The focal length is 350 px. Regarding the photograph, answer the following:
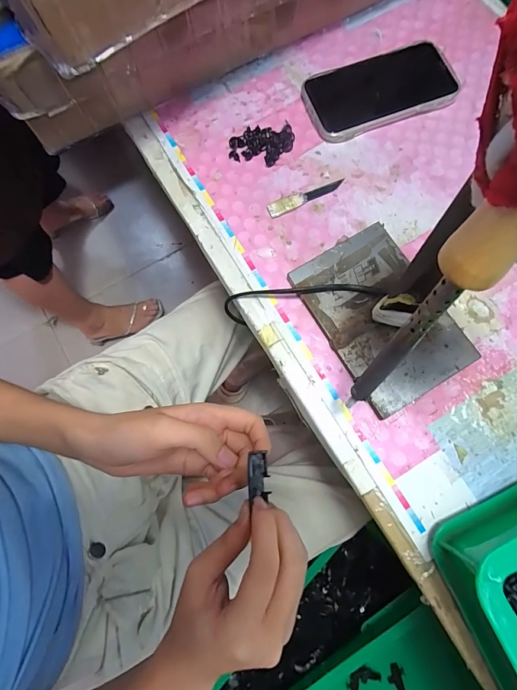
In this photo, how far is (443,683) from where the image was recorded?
20.07 inches

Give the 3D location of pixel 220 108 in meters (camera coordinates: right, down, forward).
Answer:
(-0.039, -0.250, 0.370)

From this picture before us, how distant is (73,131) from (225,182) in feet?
0.50

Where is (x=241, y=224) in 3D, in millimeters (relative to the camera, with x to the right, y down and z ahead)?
(-15, -116, 338)

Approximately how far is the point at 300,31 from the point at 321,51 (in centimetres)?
3.1

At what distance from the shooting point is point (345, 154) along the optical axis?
1.151 ft

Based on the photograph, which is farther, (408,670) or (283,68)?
(408,670)

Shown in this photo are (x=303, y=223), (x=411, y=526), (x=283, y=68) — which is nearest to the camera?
(x=411, y=526)

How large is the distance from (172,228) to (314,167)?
898 mm

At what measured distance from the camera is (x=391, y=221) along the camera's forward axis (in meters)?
0.33

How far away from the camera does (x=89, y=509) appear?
39.5 centimetres

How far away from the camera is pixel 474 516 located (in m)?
0.25

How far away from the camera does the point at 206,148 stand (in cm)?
36.0

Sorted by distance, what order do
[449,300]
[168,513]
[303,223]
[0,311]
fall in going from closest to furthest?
[449,300], [303,223], [168,513], [0,311]

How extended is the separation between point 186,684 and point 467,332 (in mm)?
324

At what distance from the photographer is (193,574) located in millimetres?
216

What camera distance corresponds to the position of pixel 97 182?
4.056 ft

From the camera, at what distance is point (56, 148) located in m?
0.36

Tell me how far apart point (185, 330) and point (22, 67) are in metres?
0.33

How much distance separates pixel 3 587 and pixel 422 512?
35.1 cm

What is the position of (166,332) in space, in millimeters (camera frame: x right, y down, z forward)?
(-135, -19, 537)

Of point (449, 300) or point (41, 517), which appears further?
point (41, 517)

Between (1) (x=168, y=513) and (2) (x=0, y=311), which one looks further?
(2) (x=0, y=311)
